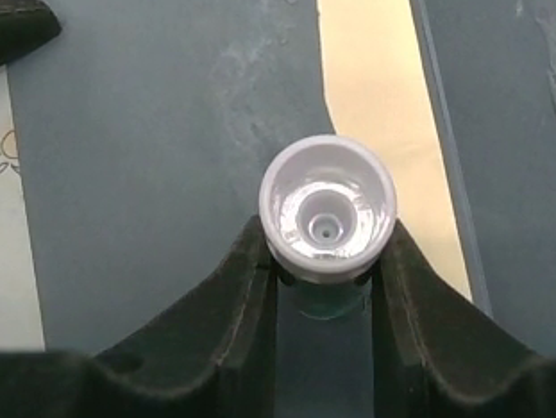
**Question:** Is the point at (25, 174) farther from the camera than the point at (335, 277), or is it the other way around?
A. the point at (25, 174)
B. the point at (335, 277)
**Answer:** A

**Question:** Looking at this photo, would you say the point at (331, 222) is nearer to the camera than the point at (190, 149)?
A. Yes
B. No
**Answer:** A

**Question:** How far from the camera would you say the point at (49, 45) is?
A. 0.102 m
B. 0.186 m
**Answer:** B

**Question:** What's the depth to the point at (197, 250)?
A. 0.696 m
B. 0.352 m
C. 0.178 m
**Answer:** C

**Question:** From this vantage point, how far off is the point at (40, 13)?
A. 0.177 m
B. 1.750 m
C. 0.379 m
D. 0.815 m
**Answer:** A

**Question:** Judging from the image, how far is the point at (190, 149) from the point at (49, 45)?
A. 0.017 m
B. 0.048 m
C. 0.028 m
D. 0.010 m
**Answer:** B

